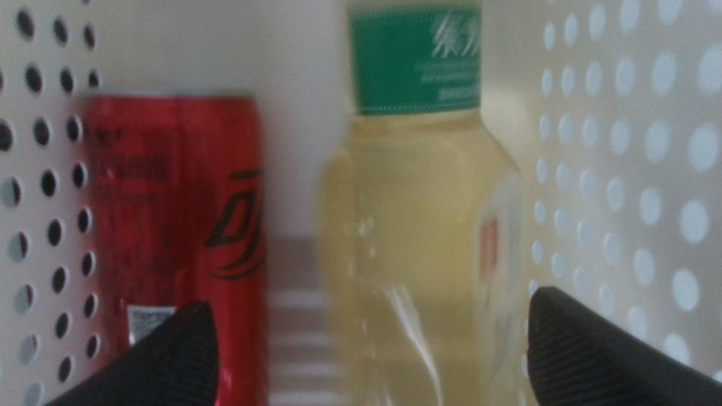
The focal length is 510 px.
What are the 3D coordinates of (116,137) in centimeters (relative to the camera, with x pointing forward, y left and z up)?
(18.1, 8.6, 2.3)

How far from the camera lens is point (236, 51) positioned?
0.655 ft

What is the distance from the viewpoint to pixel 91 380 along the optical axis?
0.277 ft

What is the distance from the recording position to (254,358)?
0.688 feet

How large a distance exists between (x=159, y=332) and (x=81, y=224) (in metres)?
0.102

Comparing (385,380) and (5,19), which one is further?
(385,380)

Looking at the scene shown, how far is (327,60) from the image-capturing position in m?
0.200

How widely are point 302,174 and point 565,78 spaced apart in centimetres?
11.2

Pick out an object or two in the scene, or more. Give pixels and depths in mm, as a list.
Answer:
- pale-yellow bottle (423, 236): 204 mm
- red drink can (181, 214): 183 mm

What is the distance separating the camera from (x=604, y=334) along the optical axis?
9.4cm

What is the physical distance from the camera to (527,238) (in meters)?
0.215

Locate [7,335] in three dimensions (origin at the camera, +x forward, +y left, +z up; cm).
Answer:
(15.2, 10.5, -3.9)

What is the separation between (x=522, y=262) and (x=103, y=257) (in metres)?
0.165

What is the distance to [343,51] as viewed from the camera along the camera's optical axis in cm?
20.0

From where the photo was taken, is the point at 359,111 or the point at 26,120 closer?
the point at 26,120

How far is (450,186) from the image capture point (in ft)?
0.660

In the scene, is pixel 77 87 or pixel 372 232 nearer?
pixel 77 87

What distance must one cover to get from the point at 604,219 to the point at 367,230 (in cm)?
9.8
